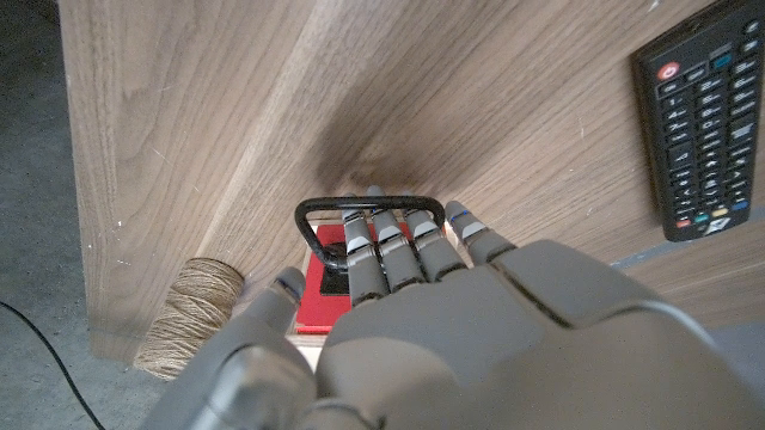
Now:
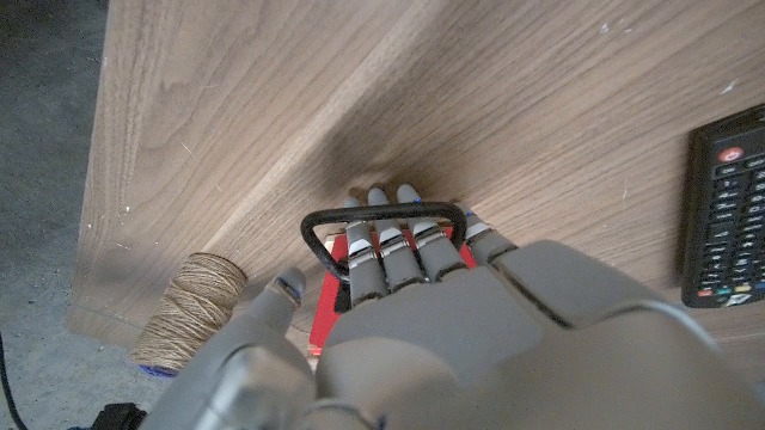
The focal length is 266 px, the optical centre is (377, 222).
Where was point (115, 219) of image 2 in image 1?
[111, 235]
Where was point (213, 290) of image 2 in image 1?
[209, 291]
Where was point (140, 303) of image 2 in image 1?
[152, 319]
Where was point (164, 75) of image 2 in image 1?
[123, 84]
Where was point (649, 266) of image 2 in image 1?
[627, 207]
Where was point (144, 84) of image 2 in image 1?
[107, 96]
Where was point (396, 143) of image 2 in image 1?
[349, 116]
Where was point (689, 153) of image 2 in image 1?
[633, 78]
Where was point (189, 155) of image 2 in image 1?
[163, 160]
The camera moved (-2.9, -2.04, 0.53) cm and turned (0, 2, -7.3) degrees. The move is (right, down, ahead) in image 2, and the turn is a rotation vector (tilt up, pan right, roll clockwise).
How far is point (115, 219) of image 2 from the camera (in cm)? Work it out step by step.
Match in image 1: (111, 235)
Lens distortion: small
Without the rotation = (111, 235) rotated by (0, -2, 7.3) degrees = (92, 200)
Parallax in x = 92 - 115 = -23 px
Pixels from centre = 92 - 377 = -285 px
Depth = (focal length * move right - pixels from centre * move ahead) / parallax = (266 * (-2.9) - (-285) * 0.53) / (-23) = (-771.4 - (-151.05)) / (-23) = -620.35 / (-23) = 27.0 cm
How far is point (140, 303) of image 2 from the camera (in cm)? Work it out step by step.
Match in image 1: (152, 319)
Lens distortion: small
Without the rotation = (152, 319) rotated by (0, -2, 7.3) degrees = (125, 291)
Parallax in x = 125 - 140 = -15 px
Pixels from centre = 125 - 377 = -252 px
Depth = (focal length * move right - pixels from centre * move ahead) / parallax = (266 * (-2.9) - (-252) * 0.53) / (-15) = (-771.4 - (-133.56)) / (-15) = -637.84 / (-15) = 42.5 cm
